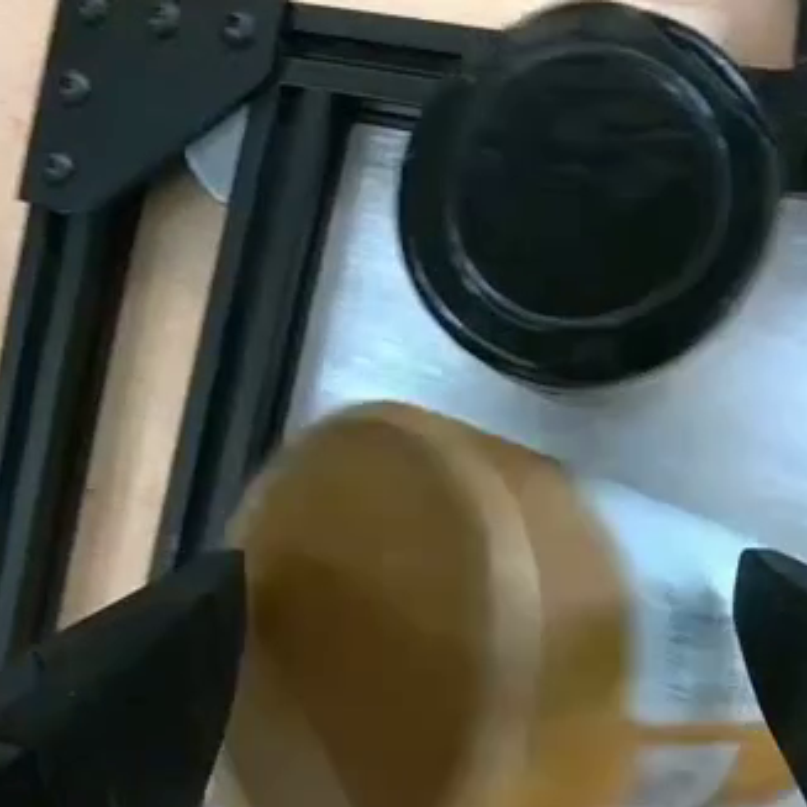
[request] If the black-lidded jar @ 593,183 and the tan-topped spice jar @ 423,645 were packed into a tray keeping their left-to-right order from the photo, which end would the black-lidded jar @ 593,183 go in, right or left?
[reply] right
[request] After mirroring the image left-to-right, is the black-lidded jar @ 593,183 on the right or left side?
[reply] left
